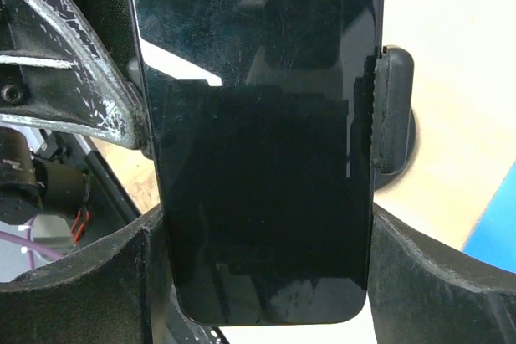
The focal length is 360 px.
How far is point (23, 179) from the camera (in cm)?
34.4
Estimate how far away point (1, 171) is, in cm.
33.4
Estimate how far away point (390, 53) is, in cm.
10.3
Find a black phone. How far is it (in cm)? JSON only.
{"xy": [258, 32], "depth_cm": 10.3}
